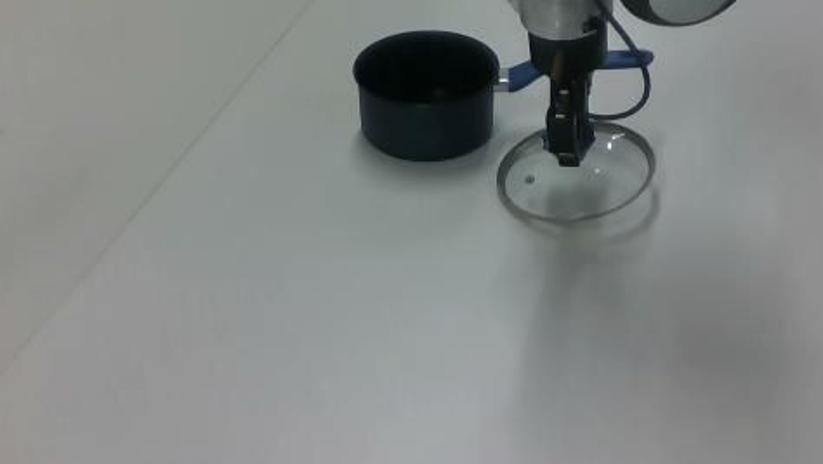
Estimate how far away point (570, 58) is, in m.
1.00
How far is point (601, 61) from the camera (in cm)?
101.6
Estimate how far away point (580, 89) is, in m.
1.04
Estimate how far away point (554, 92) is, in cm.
103.1
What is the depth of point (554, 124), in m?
1.02
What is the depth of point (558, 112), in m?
1.02
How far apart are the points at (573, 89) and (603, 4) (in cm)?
9.9
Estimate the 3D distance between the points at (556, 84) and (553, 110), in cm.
4.4
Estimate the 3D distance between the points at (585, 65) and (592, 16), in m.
0.06
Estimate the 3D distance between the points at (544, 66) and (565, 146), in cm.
8.9
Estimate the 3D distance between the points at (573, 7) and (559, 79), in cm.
9.2
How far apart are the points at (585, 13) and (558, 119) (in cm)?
11.3
